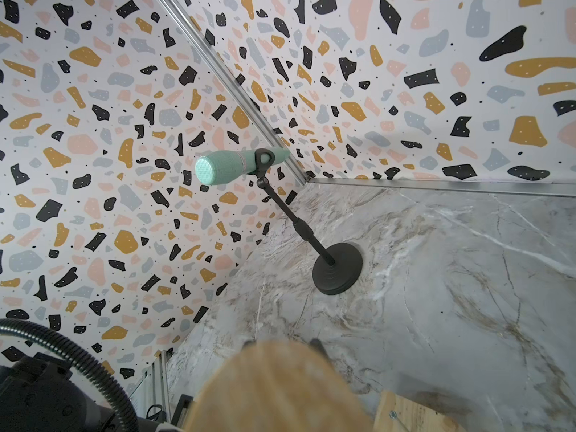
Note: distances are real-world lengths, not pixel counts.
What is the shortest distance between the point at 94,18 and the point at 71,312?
724 mm

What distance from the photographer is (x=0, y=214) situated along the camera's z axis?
0.570 m

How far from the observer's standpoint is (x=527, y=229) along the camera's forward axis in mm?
355

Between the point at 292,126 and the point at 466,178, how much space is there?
1.537 ft

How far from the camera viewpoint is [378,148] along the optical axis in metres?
0.590

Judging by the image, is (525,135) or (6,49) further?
(6,49)

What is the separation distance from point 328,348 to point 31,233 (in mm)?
758

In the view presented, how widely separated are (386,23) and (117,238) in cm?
79.3

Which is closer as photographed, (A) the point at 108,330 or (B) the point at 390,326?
(B) the point at 390,326

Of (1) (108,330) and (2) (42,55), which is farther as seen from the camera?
(1) (108,330)

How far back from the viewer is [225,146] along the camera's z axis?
805 mm

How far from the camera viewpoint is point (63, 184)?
62.1 centimetres

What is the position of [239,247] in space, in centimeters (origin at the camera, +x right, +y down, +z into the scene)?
(-17.6, 10.5, 87.4)

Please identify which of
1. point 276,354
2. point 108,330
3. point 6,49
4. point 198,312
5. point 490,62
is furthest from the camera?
point 198,312

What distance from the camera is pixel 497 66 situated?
33.5cm

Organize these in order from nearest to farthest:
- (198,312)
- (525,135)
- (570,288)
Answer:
(570,288) → (525,135) → (198,312)

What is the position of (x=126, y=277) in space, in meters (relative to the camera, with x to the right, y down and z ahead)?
(-0.480, 0.170, 0.713)

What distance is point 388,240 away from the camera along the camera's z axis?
0.498m

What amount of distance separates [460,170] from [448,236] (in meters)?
0.149

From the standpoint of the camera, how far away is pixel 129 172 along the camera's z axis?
2.255ft

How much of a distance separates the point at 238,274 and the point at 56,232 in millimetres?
495

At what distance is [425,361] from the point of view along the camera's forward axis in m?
0.332

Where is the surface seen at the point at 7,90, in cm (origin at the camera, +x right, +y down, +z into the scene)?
(-65.7, -27.2, 55.2)
